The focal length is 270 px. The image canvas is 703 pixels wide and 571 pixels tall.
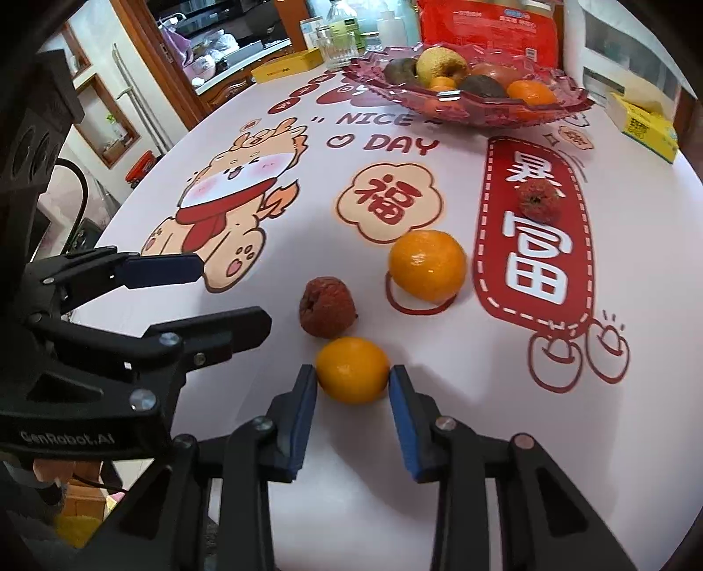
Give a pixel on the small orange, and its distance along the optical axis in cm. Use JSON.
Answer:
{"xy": [352, 370], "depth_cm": 11.0}

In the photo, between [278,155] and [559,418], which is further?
[278,155]

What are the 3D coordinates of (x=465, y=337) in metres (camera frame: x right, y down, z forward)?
(0.060, 0.019, 0.134)

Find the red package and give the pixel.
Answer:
[485,26]

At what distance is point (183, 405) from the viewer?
0.152 meters

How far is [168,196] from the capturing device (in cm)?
30.3

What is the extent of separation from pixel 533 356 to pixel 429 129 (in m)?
0.234

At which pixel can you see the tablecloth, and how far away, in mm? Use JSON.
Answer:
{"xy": [505, 395], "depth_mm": 115}

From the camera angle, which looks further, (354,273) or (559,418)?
(354,273)

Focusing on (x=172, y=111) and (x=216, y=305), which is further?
(x=172, y=111)

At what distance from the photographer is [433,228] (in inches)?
6.68

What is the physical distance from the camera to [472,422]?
0.374 feet

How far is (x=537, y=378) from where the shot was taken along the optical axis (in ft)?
0.374

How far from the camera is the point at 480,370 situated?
0.408 ft

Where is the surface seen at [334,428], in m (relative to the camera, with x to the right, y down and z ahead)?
(-0.010, 0.065, 0.128)

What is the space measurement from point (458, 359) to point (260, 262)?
150 mm

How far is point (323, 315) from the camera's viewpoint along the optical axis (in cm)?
13.2

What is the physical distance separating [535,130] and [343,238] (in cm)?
26.3

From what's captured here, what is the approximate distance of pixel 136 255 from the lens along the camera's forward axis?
120 mm

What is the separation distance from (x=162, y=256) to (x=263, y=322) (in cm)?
8.6
